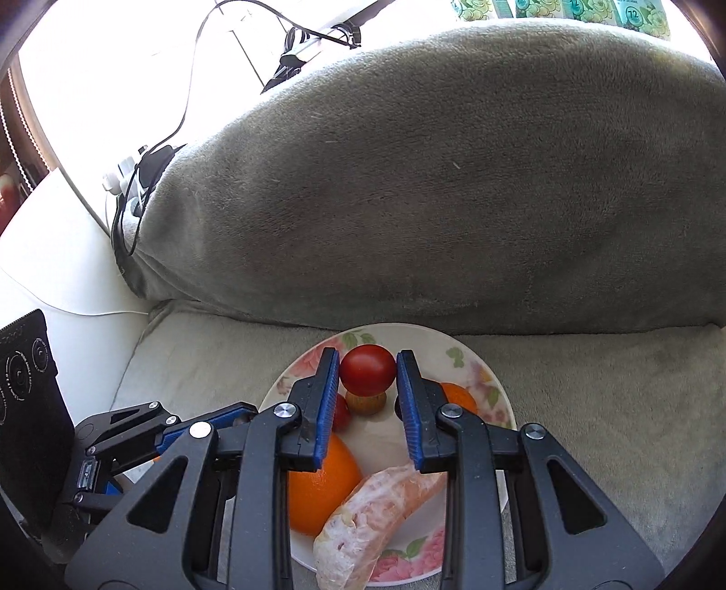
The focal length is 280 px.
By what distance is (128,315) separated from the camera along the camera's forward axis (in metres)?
0.403

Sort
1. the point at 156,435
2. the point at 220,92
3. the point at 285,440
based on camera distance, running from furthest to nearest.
the point at 220,92
the point at 156,435
the point at 285,440

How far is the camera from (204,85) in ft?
1.727

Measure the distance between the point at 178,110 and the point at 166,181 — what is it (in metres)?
0.567

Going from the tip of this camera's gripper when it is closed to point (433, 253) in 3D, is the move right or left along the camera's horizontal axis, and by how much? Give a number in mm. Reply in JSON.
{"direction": "right", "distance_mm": 36}

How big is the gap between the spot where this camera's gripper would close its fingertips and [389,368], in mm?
16

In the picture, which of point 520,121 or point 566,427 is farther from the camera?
point 566,427

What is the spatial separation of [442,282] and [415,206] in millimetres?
58

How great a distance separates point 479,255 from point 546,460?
0.108 m

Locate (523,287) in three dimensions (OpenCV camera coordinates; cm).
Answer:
(9.3, 0.1, 14.5)

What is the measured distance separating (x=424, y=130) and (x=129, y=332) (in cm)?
59.7

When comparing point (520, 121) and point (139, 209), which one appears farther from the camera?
point (139, 209)

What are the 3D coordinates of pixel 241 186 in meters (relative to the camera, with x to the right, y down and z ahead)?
(-0.070, -0.056, 0.140)

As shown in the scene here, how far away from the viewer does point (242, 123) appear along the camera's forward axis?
4.72 inches

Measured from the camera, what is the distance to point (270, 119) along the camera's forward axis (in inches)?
4.39

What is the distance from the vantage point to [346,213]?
142 millimetres

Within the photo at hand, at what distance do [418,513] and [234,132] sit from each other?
23.9cm

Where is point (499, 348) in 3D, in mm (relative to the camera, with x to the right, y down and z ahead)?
(98, 45, 183)

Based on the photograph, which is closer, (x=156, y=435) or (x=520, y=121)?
(x=520, y=121)

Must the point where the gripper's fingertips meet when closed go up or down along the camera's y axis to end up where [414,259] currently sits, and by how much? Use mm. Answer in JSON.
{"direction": "up", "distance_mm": 52}

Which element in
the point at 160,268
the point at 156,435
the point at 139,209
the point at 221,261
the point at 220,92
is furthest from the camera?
the point at 220,92

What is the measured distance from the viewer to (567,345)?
0.517 ft

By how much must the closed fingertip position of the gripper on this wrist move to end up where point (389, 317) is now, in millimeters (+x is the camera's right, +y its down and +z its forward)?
(19, -13, 89)

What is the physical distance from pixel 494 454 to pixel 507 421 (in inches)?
3.05

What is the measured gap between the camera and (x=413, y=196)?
0.401ft

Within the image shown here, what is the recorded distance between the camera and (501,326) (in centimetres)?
18.1

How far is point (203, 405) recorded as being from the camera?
9.94 inches
